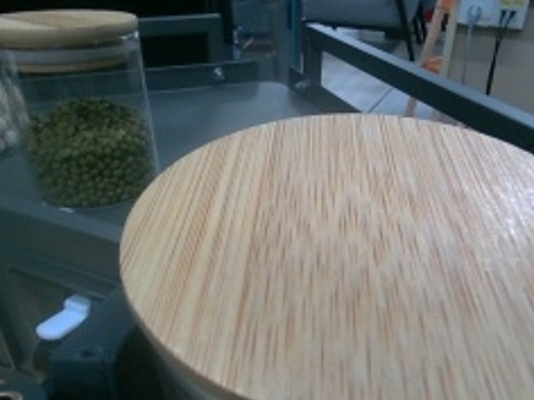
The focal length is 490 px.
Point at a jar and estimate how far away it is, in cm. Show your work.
Pixel: (69, 57)
Opposite edges: (16, 115), (146, 96)
Size in the image = √((146 − 16)² + (115 − 96)²) = 131 px
Physical size ≈ 5.9 cm
Distance from the camera = focal length × physical size / size in the image = 490 × 5.9 / 131 = 22.1 cm
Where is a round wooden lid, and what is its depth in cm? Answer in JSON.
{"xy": [44, 28], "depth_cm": 20.6}
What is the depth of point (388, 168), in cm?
8.3
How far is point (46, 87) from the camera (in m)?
0.22
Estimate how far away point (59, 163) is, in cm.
23.2
